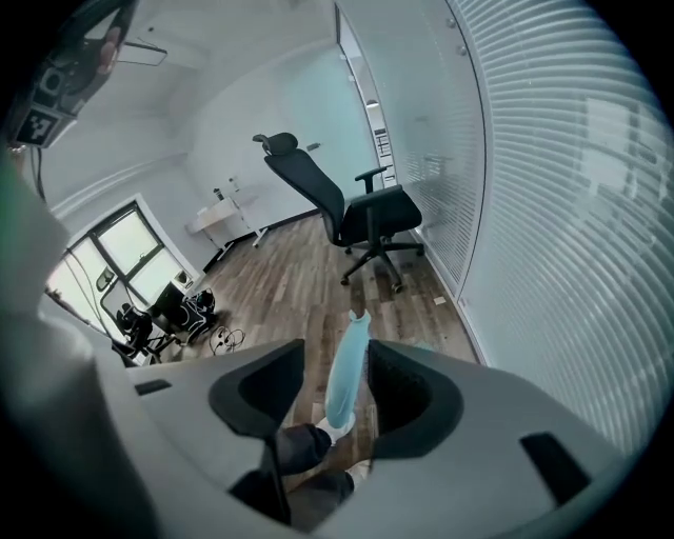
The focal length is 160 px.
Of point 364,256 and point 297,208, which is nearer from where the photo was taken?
point 364,256

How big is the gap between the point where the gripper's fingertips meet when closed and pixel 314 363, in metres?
0.867

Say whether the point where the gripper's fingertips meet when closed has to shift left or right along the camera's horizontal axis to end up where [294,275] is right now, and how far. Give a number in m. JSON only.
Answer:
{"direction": "left", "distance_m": 0.412}

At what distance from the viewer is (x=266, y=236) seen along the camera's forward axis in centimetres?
263.1

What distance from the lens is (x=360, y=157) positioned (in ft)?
6.513

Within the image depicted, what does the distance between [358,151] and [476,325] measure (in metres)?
2.353

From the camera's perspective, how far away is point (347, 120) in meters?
1.678

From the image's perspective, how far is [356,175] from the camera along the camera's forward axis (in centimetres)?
214.8

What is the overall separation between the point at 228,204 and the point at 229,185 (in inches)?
25.80

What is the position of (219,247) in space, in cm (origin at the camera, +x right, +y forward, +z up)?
(-235.6, 272.7, 34.5)

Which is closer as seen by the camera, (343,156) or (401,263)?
(401,263)

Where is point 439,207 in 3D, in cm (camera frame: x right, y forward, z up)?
(57.6, 77.8, 32.4)

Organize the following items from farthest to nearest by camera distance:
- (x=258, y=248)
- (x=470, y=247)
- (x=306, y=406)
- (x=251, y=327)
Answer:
1. (x=258, y=248)
2. (x=251, y=327)
3. (x=306, y=406)
4. (x=470, y=247)

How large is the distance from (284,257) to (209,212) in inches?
58.78

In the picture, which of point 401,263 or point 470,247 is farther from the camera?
point 401,263

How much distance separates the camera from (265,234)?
8.952 ft

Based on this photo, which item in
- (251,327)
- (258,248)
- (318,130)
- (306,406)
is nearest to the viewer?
(306,406)

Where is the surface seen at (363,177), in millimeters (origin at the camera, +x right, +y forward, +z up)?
(192, 1071, 647)

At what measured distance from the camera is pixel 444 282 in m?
0.879

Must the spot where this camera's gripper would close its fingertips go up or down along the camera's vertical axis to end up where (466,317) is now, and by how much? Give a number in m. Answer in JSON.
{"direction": "down", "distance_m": 0.217}

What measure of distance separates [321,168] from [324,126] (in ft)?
1.944

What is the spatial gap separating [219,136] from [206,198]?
1.151 m

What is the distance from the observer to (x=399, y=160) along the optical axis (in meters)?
1.111

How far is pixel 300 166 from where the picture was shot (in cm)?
85.3

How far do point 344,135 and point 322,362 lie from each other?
253.2cm

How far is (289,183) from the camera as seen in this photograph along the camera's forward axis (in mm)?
714

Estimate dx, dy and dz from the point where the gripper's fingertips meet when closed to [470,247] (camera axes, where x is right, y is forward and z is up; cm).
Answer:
(57.2, 45.3, 12.7)
